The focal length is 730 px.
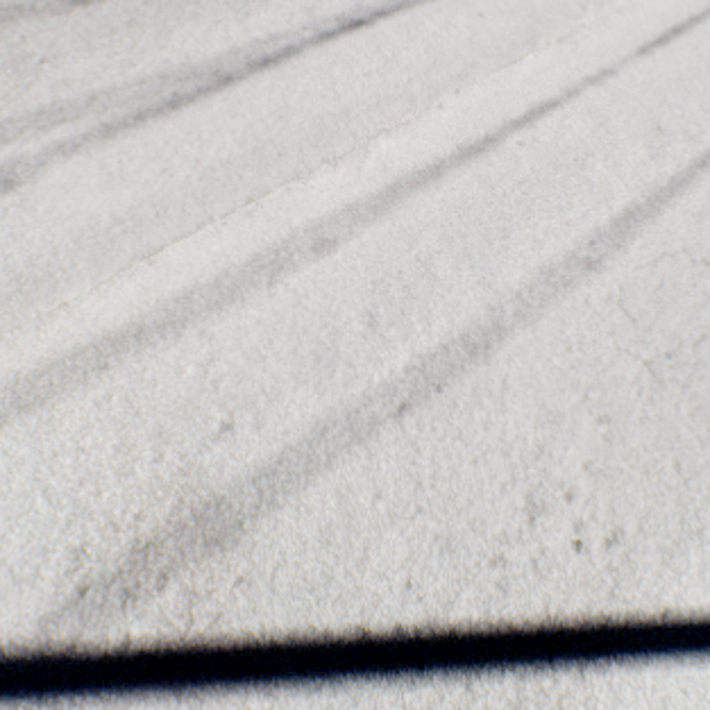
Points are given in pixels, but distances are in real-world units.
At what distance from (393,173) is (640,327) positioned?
6.17 ft

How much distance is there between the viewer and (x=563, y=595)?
3.67 metres

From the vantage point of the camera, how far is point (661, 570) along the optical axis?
381 centimetres

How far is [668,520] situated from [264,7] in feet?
14.8

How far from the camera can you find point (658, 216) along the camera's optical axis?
16.5 ft

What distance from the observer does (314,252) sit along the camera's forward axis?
4.34m

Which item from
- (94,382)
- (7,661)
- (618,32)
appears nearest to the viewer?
(7,661)

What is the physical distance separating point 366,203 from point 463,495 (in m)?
1.90

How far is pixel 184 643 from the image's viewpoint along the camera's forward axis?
331cm

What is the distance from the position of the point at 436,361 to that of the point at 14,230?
95.9 inches

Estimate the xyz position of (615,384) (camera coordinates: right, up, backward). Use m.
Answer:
(1.54, -0.14, -4.27)

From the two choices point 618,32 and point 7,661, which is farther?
point 618,32

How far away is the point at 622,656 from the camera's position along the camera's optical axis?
3587 mm

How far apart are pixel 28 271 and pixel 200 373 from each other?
109cm

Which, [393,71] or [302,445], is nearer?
[302,445]

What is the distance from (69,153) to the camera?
4.37 metres

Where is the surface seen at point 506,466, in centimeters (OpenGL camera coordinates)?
(80, -54, -392)

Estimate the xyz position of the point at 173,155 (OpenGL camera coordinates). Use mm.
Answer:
(-1136, 1279, -4501)

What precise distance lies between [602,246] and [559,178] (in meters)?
0.62

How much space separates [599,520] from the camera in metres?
3.87

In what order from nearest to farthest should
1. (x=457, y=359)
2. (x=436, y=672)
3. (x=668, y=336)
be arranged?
(x=436, y=672) → (x=457, y=359) → (x=668, y=336)

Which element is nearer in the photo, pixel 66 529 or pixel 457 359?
pixel 66 529

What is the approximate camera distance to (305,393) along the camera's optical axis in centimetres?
391
